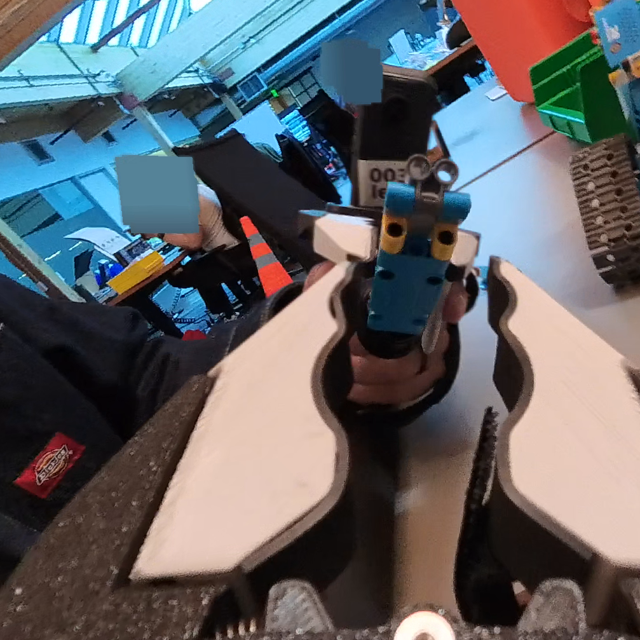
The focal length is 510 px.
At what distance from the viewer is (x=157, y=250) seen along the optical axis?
3944 mm

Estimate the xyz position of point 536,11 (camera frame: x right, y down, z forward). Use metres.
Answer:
(0.298, -0.419, 0.642)

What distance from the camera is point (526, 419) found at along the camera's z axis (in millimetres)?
78

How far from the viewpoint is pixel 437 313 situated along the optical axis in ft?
0.728

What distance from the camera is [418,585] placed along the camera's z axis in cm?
23.4

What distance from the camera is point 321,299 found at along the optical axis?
4.64 inches

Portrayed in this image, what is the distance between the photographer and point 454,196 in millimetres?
146

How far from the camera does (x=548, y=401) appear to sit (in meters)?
0.080

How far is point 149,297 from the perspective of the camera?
3.872m

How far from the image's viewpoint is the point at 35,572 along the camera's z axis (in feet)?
0.234
